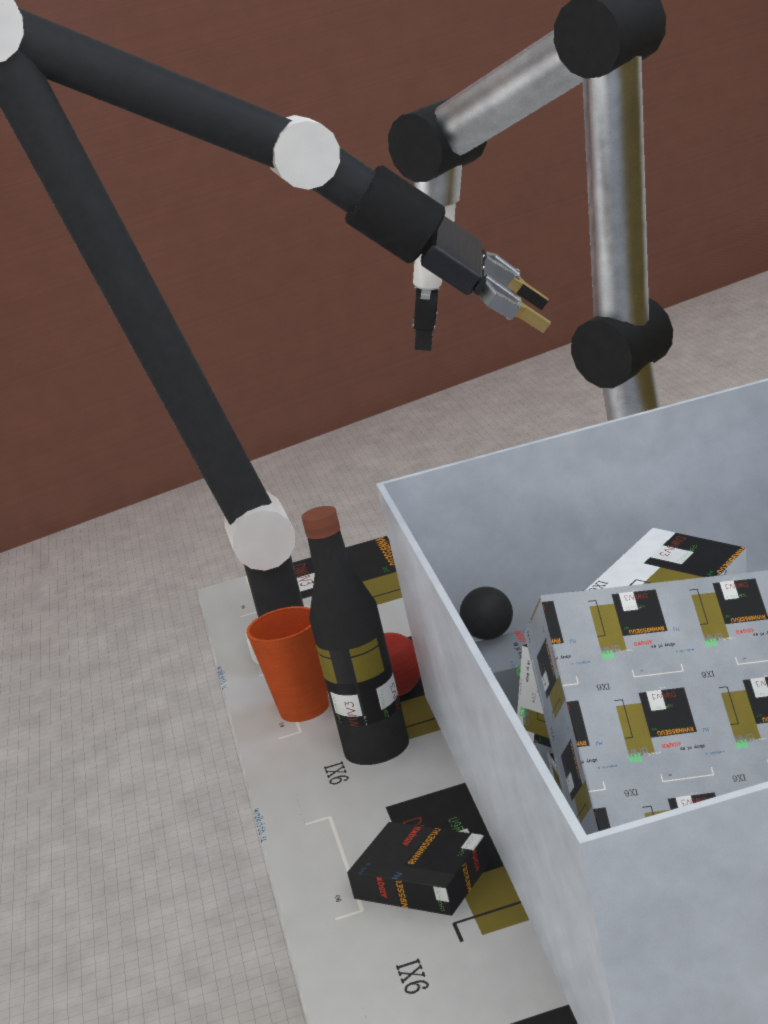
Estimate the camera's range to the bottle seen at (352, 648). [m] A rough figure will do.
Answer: ~1.3 m.
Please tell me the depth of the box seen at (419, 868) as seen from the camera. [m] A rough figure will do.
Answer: ~1.1 m.
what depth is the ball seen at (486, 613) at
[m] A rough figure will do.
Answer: ~1.3 m.
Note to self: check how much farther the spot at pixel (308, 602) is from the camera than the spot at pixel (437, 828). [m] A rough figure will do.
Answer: ~0.5 m.
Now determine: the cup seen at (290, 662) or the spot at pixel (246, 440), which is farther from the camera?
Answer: The spot at pixel (246, 440).
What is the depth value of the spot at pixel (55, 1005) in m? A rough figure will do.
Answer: ~2.4 m.
